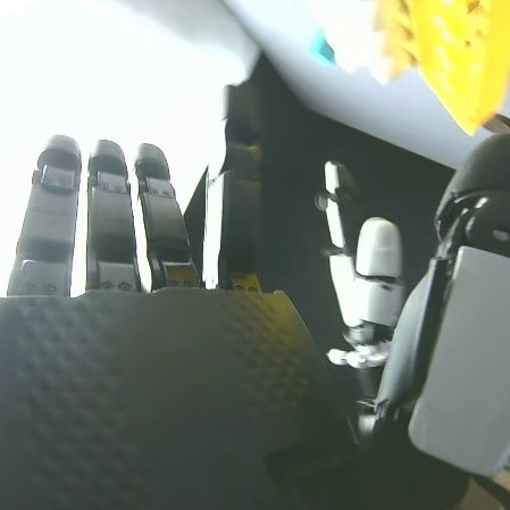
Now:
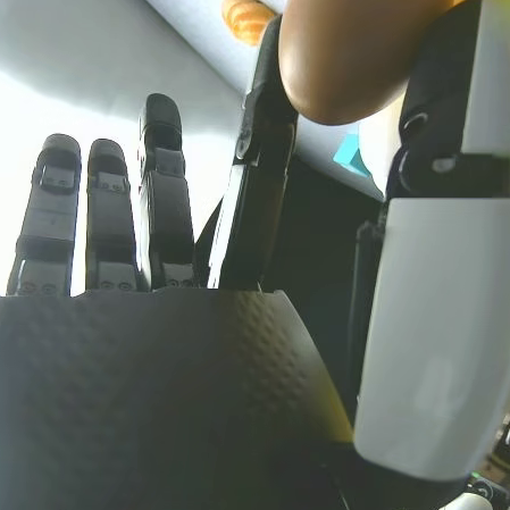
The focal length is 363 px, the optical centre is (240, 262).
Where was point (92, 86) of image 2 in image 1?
[143, 0]
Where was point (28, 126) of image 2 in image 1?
[102, 21]
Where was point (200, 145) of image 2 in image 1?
[214, 63]
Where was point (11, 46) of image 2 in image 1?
out of view
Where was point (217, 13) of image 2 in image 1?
out of view
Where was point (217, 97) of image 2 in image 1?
[227, 25]
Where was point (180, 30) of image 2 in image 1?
out of view
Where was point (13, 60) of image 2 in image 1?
out of view
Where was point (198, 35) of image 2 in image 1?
out of view
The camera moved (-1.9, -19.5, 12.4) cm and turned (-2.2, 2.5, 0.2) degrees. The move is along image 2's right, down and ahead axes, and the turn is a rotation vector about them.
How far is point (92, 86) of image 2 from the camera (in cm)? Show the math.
Same point in image 1: (143, 0)
Lens distortion: too large to triangulate
Depth ≈ 28.8 cm
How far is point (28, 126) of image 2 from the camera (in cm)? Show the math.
Same point in image 1: (102, 21)
Lens distortion: too large to triangulate
Depth ≈ 27.0 cm
